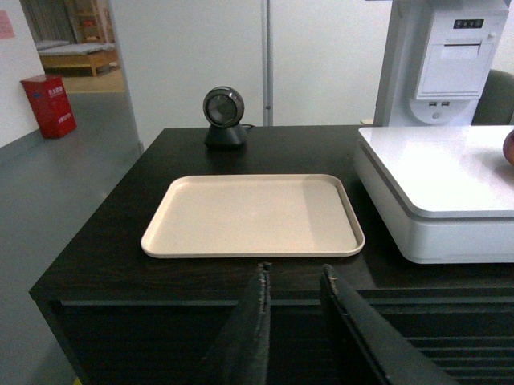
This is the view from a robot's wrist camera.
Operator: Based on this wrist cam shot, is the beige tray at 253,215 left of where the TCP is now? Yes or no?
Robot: yes
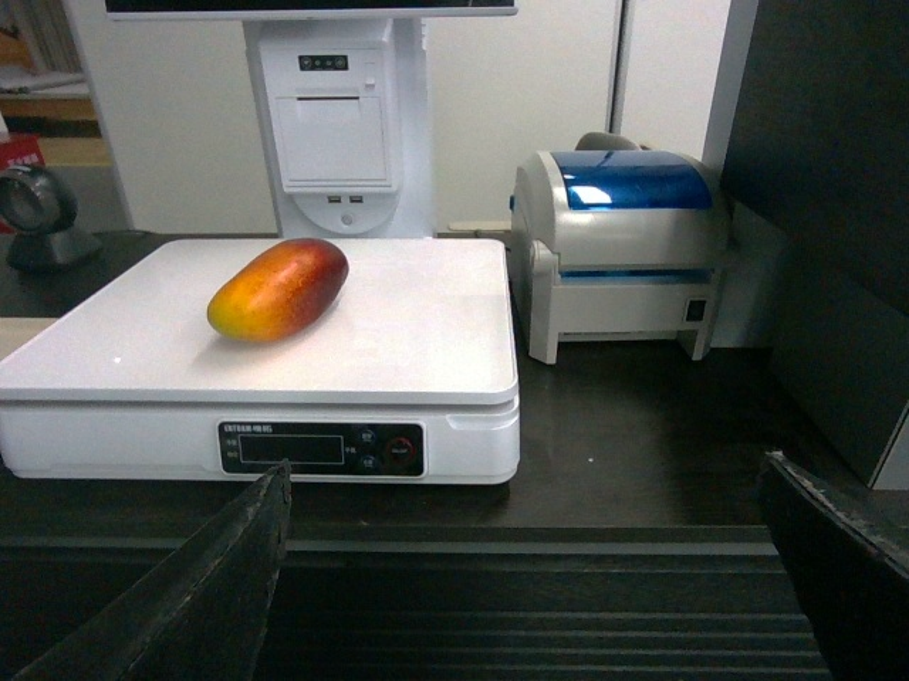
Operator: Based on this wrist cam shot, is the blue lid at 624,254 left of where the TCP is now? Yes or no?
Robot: no
